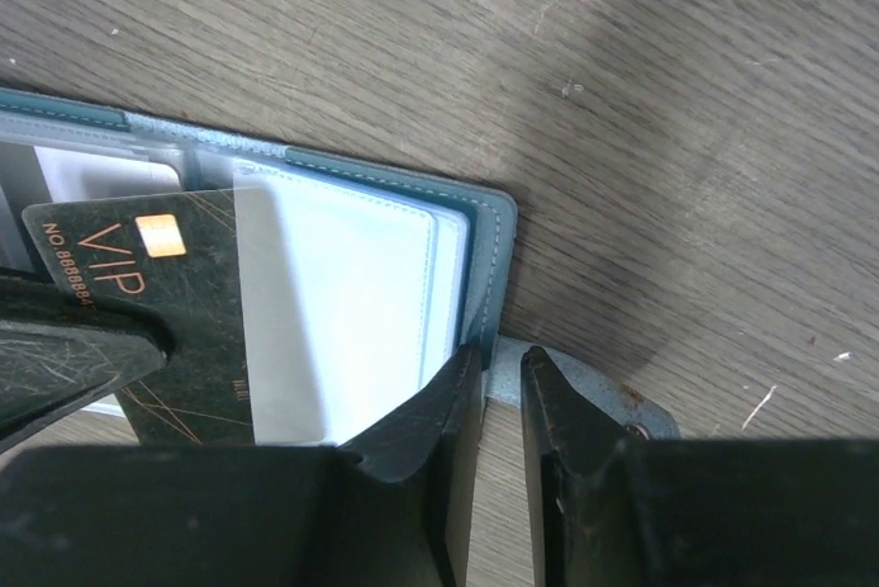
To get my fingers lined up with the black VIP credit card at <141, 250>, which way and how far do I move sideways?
Left by 8.7 centimetres.

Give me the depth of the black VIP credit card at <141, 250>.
Roughly 13.3 centimetres.

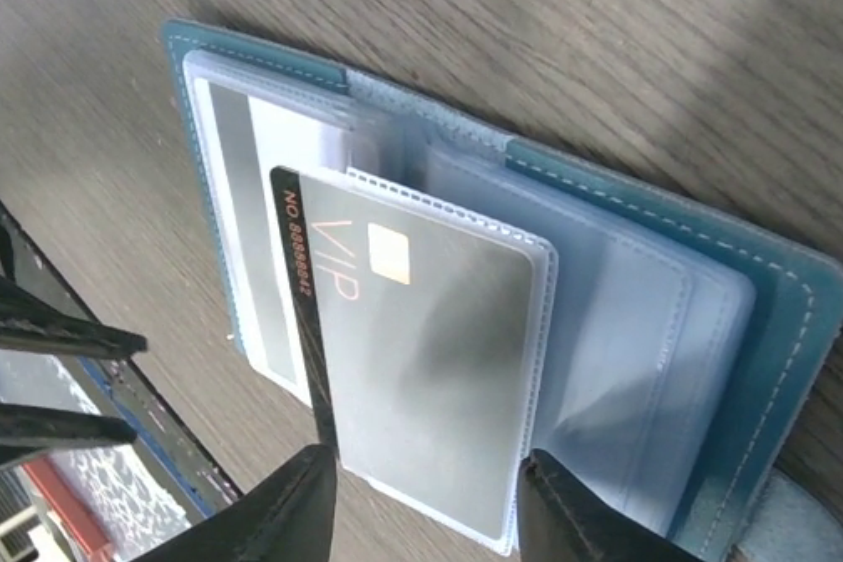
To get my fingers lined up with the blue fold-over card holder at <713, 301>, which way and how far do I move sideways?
Right by 4.2 centimetres.

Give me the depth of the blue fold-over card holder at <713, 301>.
Roughly 10.2 centimetres.

